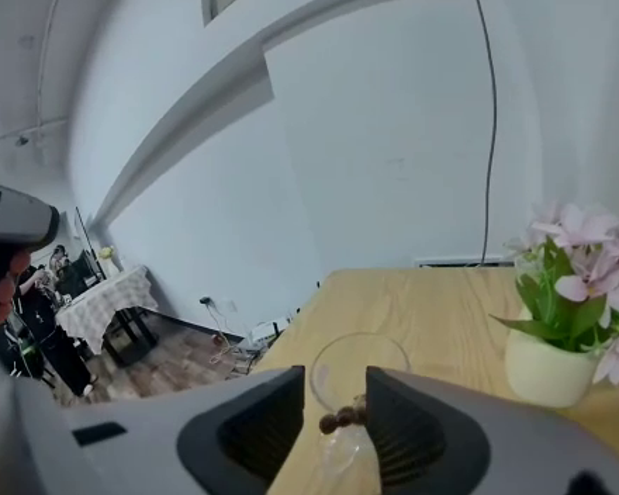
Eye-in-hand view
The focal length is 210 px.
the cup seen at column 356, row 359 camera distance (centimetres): 27.4
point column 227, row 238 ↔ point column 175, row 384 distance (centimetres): 125.5
